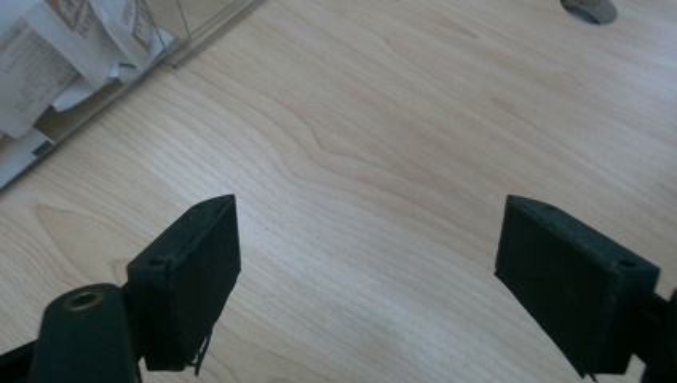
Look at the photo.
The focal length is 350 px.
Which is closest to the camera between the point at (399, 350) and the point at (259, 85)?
Closer: the point at (399, 350)
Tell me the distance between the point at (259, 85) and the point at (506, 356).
~21.4cm
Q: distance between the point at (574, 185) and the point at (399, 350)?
They're about 15.1cm apart.
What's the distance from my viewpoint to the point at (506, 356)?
Close to 16.9cm.
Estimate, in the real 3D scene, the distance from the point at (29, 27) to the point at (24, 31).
Best guess: 0.3cm.
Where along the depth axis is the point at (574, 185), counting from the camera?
Around 21.6cm.
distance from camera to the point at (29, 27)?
I'd say 16.3cm.
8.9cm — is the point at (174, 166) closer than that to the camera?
no
